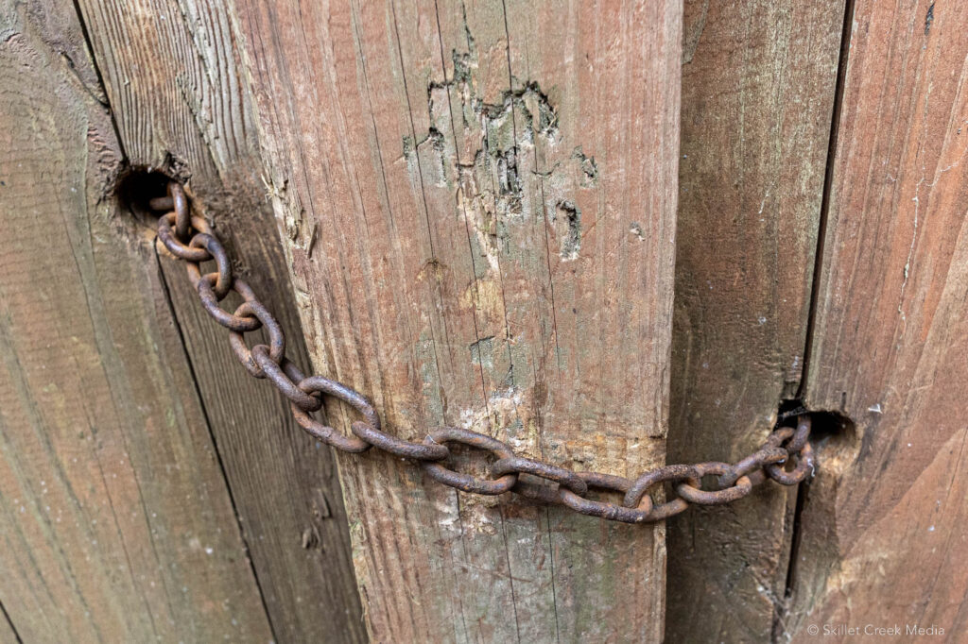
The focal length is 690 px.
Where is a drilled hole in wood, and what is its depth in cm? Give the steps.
Location: (825, 435)
Edge pixels: (784, 400), (855, 458)
Size in pixels = √((855 - 784)² + (458 - 400)²) = 92 px
True size ≈ 3.8 cm
Depth = focal length · true size / size in pixels = 690 · 3.8 / 92 = 28.5 cm
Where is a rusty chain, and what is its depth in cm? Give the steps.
Location: (436, 443)
Edge pixels: (160, 240), (799, 482)
Size in pixels = √((799 - 160)² + (482 - 240)²) = 683 px
True size ≈ 24.2 cm
Depth = focal length · true size / size in pixels = 690 · 24.2 / 683 = 24.4 cm
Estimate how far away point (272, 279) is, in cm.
29.1
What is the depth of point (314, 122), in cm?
21.8
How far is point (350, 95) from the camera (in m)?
0.214
